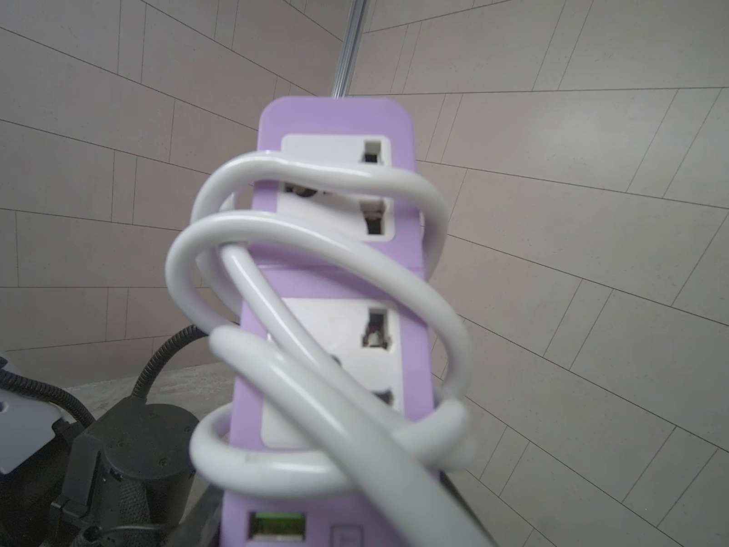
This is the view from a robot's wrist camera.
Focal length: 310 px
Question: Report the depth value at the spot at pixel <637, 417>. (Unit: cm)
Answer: It's roughly 45.9 cm from the lens.

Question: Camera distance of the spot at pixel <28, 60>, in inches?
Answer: About 17.8 in.

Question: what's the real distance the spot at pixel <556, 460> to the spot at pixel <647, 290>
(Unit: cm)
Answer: Around 27.1 cm.

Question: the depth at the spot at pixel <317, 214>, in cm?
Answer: The camera is 8.3 cm from the spot at pixel <317, 214>.

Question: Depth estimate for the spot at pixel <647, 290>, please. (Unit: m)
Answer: Looks like 0.462 m.

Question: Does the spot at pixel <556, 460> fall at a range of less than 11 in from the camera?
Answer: no

